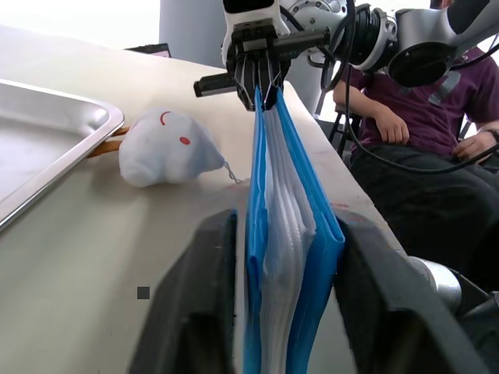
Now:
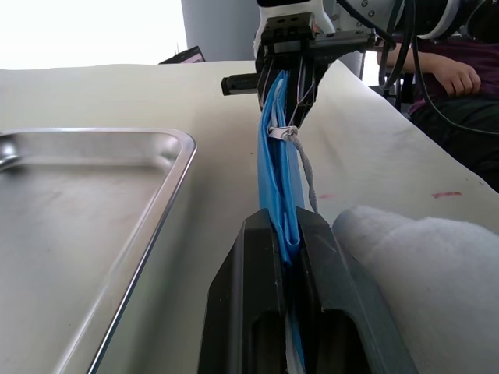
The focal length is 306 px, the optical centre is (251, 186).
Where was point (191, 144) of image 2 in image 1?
[119, 118]
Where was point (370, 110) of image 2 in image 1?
[301, 130]
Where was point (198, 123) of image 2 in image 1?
[137, 106]
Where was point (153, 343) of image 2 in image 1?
[18, 278]
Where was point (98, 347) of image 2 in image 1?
out of view
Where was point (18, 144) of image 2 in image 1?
out of view
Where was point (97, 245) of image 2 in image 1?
out of view
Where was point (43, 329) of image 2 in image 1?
out of view
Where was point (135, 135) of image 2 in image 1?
[65, 100]
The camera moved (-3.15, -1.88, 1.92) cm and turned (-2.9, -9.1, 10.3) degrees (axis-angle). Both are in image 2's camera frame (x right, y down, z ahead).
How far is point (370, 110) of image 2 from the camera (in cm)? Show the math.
Same point in image 1: (301, 130)
Lens distortion: small
With the camera's turn undone = (301, 130) rotated by (2.9, 9.1, -10.3) degrees = (340, 98)
Shift in x = 340 - 370 = -30 px
Pixels from centre = 340 - 251 = 89 px
Depth = (focal length * move right - pixels from centre * move ahead) / shift = (306 * (-3.15) - 89 * 1.92) / (-30) = (-963.9 - 170.88) / (-30) = -1134.78 / (-30) = 37.8 cm
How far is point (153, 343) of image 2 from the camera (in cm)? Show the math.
Same point in image 1: (18, 278)
Lens distortion: too large to triangulate
Depth by eye: about 13.4 cm
